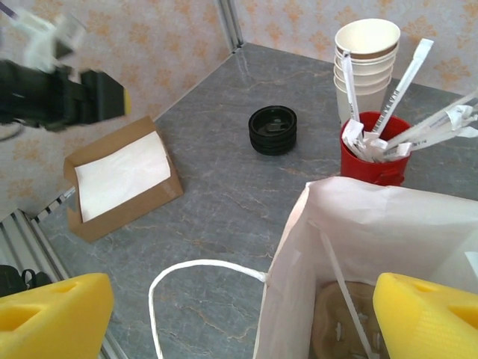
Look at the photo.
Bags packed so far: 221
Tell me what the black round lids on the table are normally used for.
They are normally used to cover the tops of disposable drink cups.

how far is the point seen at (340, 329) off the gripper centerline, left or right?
Right 12.2 centimeters.

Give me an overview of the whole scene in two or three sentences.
A grey marbled work surface stands against walls covered in floral paper, with an open white paper bag in the foreground. Behind the bag are a red container of paper-wrapped sticks, a stack of pale cups and a small stack of black lids. On the left are a cardboard tray with something white in it and a blurry black gripper with a yellow tip.

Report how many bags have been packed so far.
So far, 221 bags have been packed.

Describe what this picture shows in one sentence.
A robot gripper with yellow fingers is over an open white paper bag on a grey surface, with stacked cups, black lids and a red container of wrapped sticks nearby.

